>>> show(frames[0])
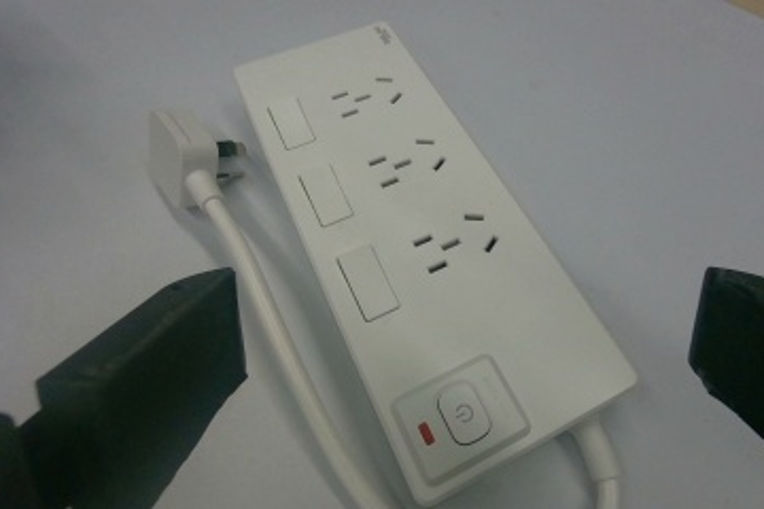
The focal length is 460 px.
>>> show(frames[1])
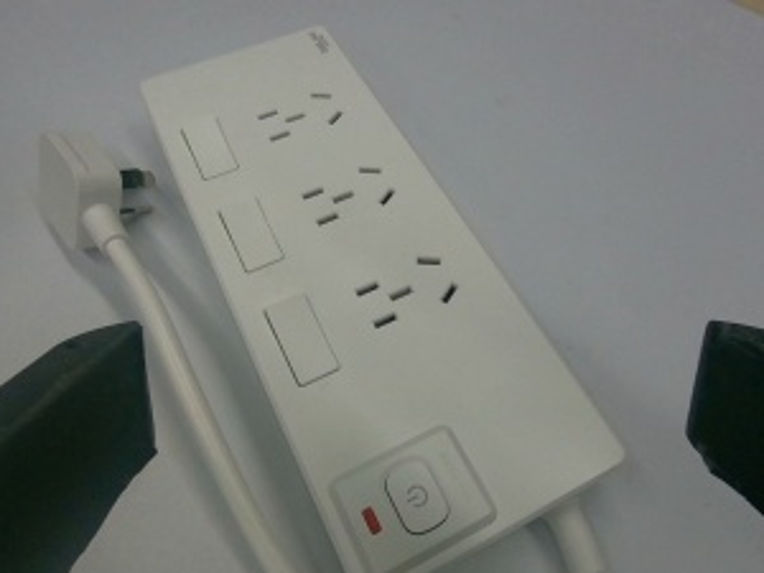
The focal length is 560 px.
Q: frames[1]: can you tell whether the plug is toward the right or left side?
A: Left
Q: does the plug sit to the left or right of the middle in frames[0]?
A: Left
